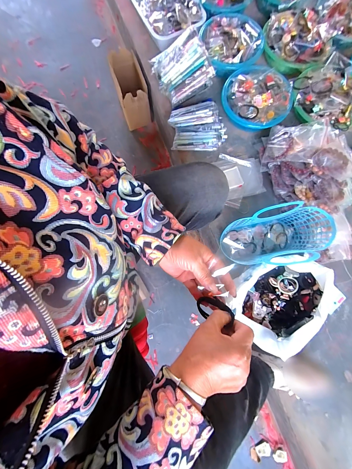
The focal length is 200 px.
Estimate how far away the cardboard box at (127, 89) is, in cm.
86.7
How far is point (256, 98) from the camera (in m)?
0.641
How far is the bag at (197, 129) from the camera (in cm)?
68.3
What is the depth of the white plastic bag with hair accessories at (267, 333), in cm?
56.4
